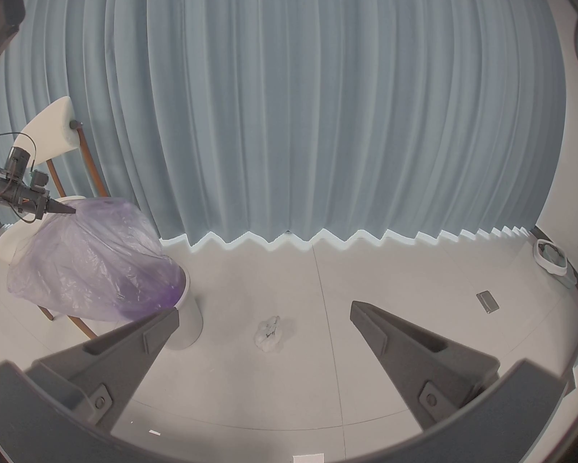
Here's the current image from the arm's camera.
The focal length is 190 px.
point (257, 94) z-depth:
0.546 metres
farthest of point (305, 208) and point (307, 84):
point (305, 208)
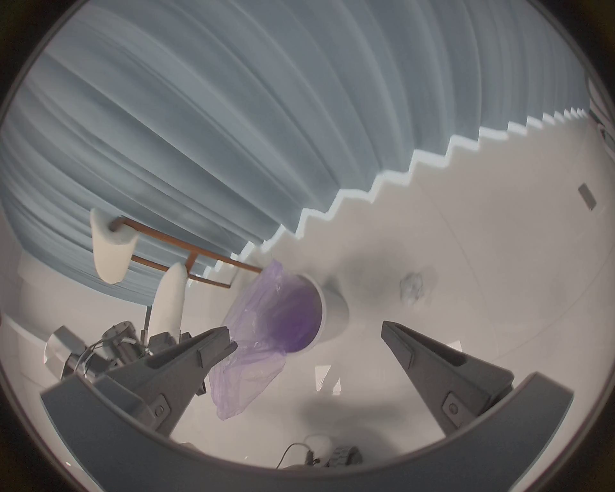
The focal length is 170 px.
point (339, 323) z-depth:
0.481 metres
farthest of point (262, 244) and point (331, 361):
point (262, 244)
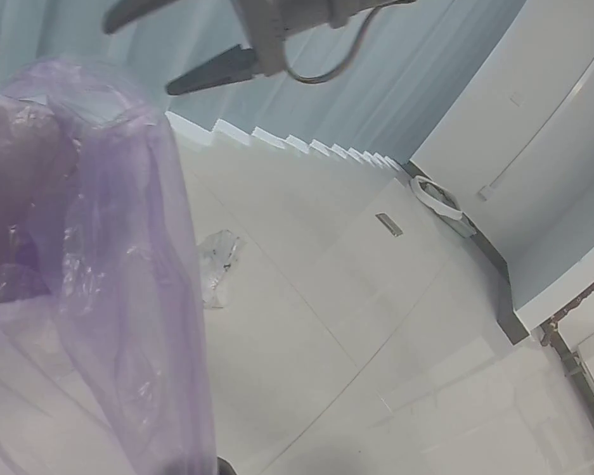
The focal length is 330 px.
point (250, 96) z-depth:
1.046 metres
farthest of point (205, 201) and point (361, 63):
point (361, 63)
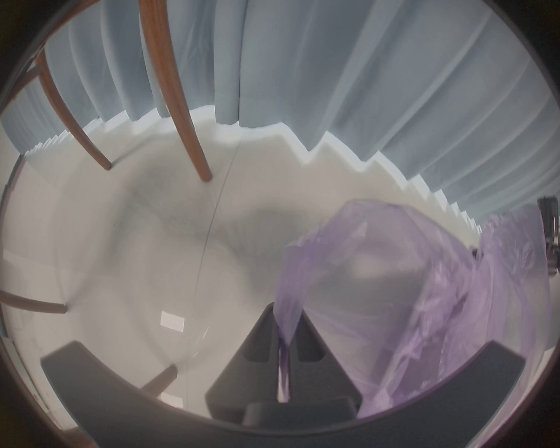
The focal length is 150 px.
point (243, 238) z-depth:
0.300 metres
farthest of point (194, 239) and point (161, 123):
point (161, 123)
